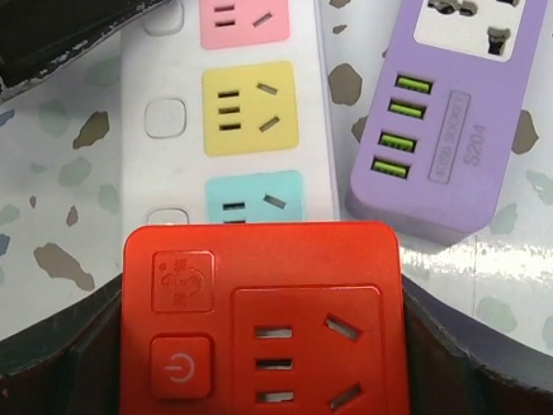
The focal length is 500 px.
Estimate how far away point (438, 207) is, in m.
0.158
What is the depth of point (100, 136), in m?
0.208
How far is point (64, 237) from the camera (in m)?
0.201
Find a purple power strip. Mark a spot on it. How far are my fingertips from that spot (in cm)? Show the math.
Where the fingertips would meet: at (264, 274), depth ≈ 14.9 cm
Purple power strip: at (429, 168), depth ≈ 16.1 cm
Ahead = object depth - fingertip depth = 16.1 - 14.9 = 1.2 cm
Right of the fingertips ≈ 5.3 cm
Down from the fingertips ≈ -3.3 cm
Straight-line distance = √(ahead² + right² + down²) = √(1.2² + 5.3² + (-3.3)²) = 6.4 cm
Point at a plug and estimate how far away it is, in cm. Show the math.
Pixel: (265, 383)
Opposite edges: (122, 366), (406, 366)
Apparent span = 406 - 122 = 284 px
Physical span ≈ 5.6 cm
Distance = focal length × physical span / apparent span = 500 × 5.6 / 284 = 9.9 cm
